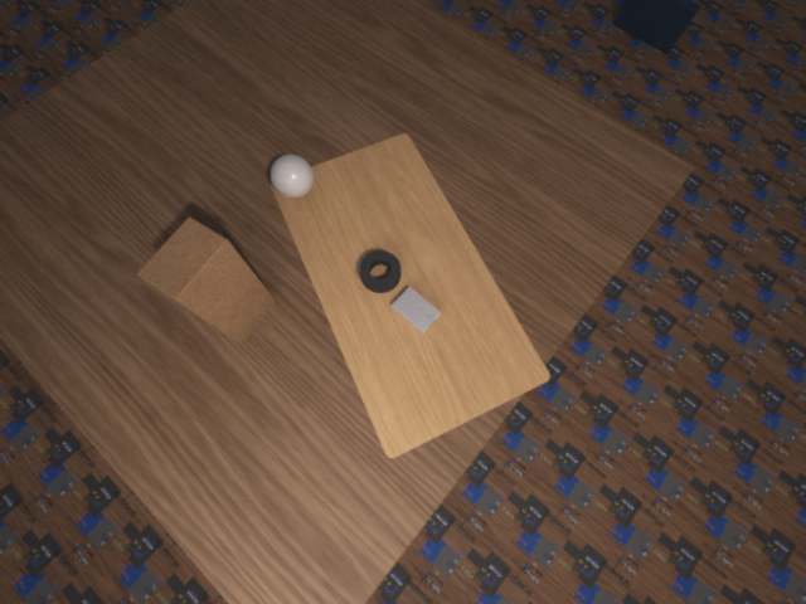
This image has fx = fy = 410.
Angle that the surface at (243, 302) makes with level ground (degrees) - 90°
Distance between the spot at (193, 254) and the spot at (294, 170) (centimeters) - 25.1 cm
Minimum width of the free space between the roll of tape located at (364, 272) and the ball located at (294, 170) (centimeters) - 14.7 cm
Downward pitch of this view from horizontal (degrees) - 70°
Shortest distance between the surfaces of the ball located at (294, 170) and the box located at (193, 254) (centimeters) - 14.9 cm
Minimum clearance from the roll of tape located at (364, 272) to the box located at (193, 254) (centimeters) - 13.2 cm
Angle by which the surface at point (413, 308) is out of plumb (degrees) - 89°
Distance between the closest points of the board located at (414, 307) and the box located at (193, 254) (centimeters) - 17.5 cm
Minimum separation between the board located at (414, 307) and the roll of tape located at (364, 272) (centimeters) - 1.8 cm
